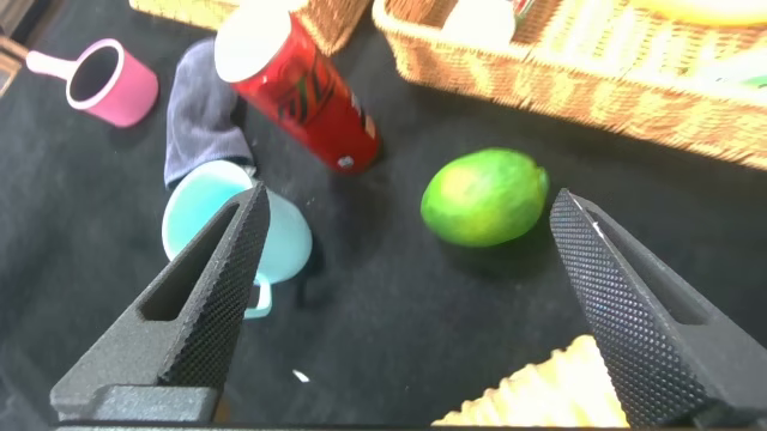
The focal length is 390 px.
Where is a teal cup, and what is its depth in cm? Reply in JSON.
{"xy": [219, 178], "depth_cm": 28.7}
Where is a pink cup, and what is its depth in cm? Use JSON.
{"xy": [113, 87], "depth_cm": 43.1}
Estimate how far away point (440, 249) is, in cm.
29.9
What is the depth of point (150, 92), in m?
0.467
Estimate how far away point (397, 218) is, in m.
0.320
